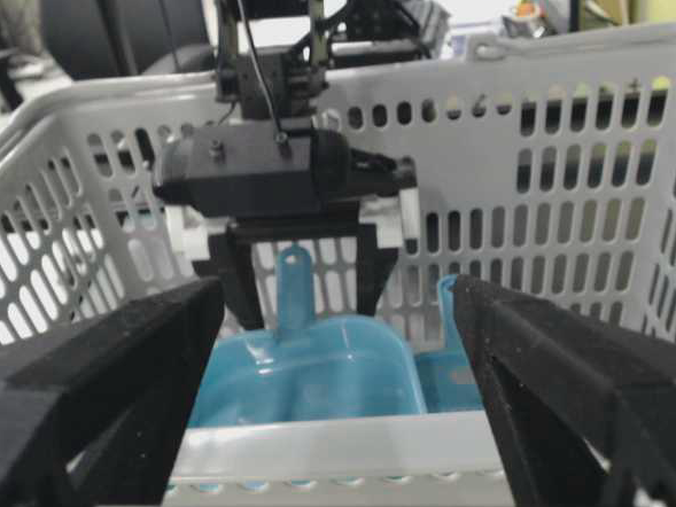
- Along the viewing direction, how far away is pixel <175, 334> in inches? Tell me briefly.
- It's 5.0 inches away.
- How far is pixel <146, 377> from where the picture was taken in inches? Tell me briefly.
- Pixel <146, 377> sits about 4.6 inches away.
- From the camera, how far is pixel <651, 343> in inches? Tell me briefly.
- Approximately 4.1 inches.
